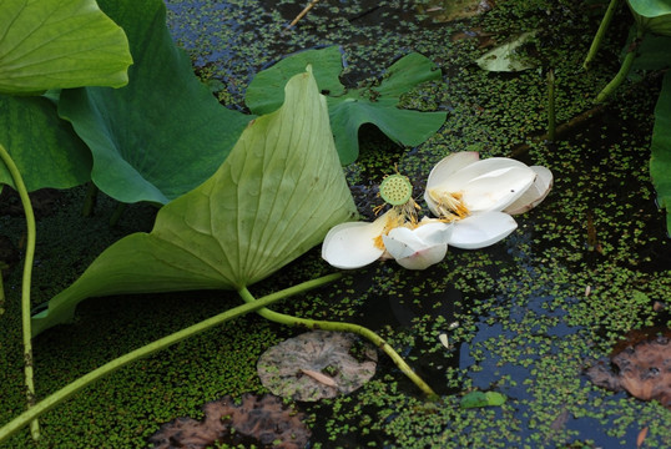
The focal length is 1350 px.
(1) what depth is the floating plant debris at <317, 366> at
[cm]
Solution: 136 cm
(2) Compared with the floating lily pad at <354, 99>, is the large green lotus leaf at <232, 215> closer to the camera?
Solution: yes
(3) How far does the camera sit from the wilted petal at <488, 183>? [cm]
Solution: 145 cm
(4) Depth of the green stalk at <341, 327> from the viewer? [cm]
Solution: 137 cm
(5) Who's farther from the camera here, the point at <278, 44> or the point at <312, 258>?
Solution: the point at <278, 44>
(6) does the camera sit more than 70 cm from the point at <353, 298>
Solution: yes
(7) what depth is the point at <166, 159> at
[cm]
Solution: 148 cm
